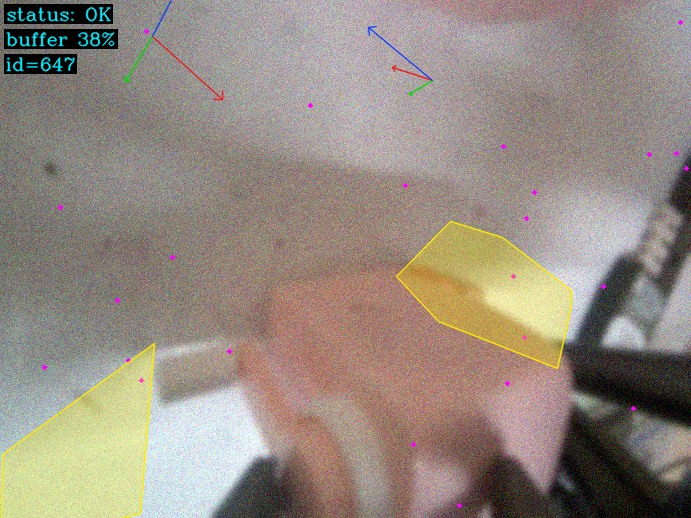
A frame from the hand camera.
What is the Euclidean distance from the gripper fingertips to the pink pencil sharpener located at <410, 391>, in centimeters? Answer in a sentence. I'd put it at 2.2 cm.
